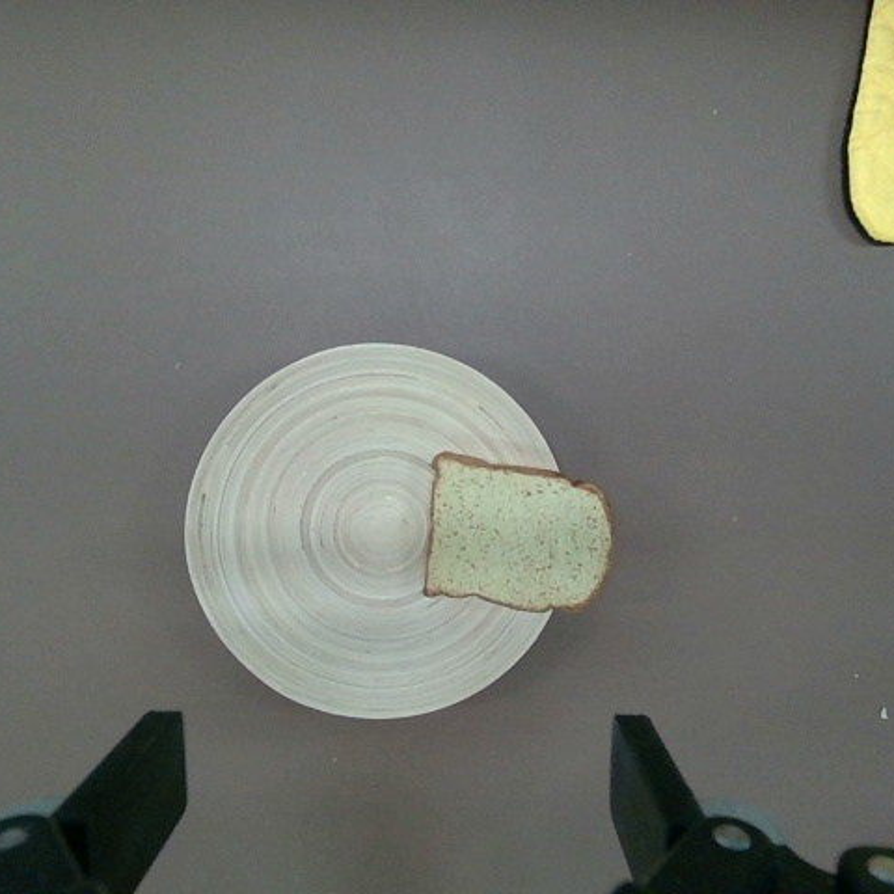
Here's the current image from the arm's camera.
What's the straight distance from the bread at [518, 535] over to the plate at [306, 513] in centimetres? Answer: 17.1 centimetres
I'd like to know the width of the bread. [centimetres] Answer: 13.8 centimetres
